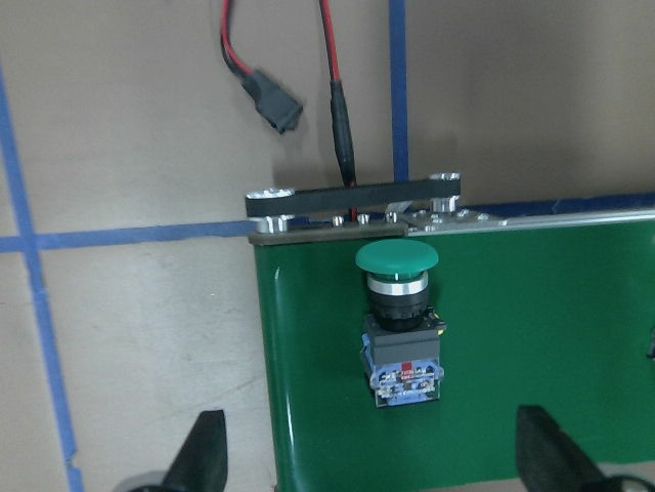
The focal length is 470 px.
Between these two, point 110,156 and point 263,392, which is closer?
point 110,156

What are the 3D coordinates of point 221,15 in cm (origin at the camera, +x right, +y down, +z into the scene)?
(-6.5, -13.8, 28.2)

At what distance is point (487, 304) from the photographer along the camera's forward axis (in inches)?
10.13

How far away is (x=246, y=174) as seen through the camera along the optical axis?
302 mm

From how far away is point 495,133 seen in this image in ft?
1.02

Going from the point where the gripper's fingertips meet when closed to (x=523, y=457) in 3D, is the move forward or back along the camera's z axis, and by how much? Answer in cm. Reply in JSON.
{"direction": "back", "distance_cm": 2.1}

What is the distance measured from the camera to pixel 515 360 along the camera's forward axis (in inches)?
10.42

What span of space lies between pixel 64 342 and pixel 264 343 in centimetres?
15.2

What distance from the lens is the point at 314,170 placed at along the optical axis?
1.001 ft

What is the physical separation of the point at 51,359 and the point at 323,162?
22.2 centimetres

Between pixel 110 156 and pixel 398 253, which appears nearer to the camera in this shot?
pixel 398 253

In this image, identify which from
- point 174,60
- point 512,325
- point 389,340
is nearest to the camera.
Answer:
point 389,340

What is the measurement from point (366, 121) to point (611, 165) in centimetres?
17.2

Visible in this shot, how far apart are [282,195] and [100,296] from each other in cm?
15.6

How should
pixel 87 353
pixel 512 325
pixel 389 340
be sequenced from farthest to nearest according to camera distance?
pixel 87 353, pixel 512 325, pixel 389 340

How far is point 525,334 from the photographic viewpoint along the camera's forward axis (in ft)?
0.86

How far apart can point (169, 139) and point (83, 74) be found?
6.1 centimetres

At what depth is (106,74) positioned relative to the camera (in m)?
0.28

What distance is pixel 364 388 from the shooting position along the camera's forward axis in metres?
0.26

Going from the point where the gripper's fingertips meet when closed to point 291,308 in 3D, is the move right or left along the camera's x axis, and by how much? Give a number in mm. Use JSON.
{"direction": "left", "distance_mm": 33}

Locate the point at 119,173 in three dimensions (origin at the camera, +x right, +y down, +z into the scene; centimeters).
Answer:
(-13.1, -4.6, 29.5)

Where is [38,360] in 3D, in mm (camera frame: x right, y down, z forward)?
(-194, 75, 314)

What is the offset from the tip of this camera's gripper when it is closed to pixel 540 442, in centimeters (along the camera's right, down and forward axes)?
(4.4, -0.6, -3.4)

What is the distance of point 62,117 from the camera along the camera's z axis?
0.29 meters

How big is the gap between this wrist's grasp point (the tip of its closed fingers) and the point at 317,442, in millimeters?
116

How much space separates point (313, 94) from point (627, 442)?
28.2cm

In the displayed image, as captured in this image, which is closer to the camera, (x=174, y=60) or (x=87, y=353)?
(x=174, y=60)
